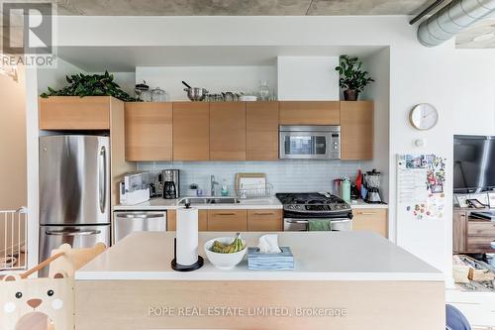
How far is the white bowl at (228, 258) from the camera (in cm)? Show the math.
Endpoints: (203, 249), (247, 249)
True size: about 20.5 cm
Size in pixels = 247 - 203 = 44 px
Focal length: about 270 px
Depth = focal length * true size / size in pixels = 270 * 20.5 / 44 = 125.8 cm
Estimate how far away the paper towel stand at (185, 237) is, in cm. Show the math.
Endpoints: (187, 203), (187, 271)
True size: about 33.0 cm
Size in pixels = 271 - 203 = 68 px
Depth = focal length * true size / size in pixels = 270 * 33.0 / 68 = 131.0 cm
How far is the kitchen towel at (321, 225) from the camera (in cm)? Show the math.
Endpoints: (307, 225), (330, 225)
True size: about 24.1 cm
Size in pixels = 330 - 307 = 23 px
Depth = focal length * true size / size in pixels = 270 * 24.1 / 23 = 282.9 cm
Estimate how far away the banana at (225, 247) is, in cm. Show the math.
Endpoints: (211, 251), (243, 240)
True size: about 16.4 cm
Size in pixels = sqrt((243 - 211)^2 + (251 - 240)^2) = 34 px
Depth = focal length * true size / size in pixels = 270 * 16.4 / 34 = 130.2 cm
